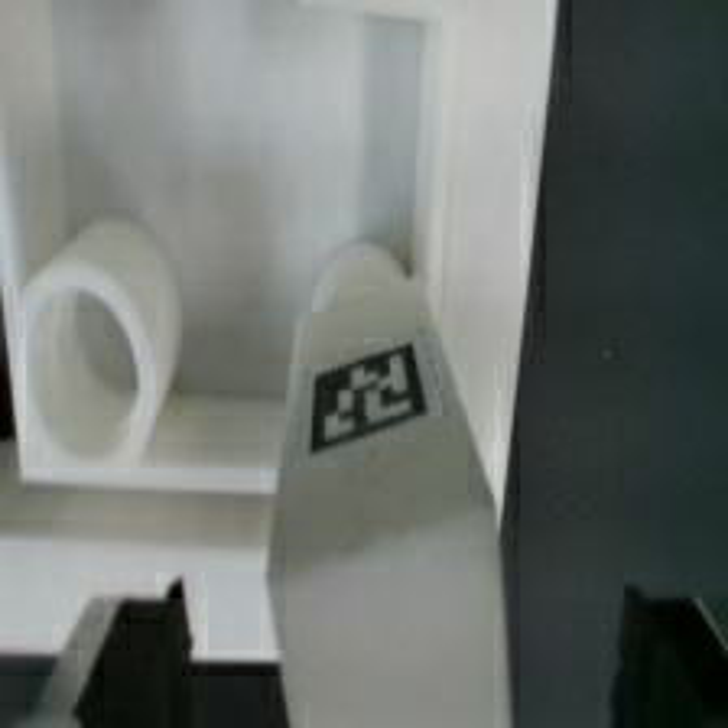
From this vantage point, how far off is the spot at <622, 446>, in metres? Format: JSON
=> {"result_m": 0.172}
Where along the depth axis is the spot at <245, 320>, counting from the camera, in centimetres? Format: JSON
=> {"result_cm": 15.2}
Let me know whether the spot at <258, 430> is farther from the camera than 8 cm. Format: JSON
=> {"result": true}
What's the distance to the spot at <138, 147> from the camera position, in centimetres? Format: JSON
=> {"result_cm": 14.0}
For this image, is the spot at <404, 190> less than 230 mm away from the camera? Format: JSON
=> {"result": true}
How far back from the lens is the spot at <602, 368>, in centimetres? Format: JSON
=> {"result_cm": 16.6}
